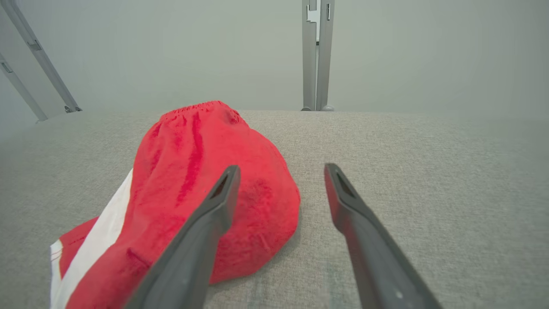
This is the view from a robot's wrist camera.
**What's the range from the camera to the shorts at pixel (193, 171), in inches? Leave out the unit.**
5.9

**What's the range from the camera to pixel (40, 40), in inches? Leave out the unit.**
28.9

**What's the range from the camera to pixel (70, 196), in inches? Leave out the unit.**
9.0

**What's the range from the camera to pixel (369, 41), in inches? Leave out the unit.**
20.9

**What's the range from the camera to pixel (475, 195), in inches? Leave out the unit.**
7.5

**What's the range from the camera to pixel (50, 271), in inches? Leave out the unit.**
6.4

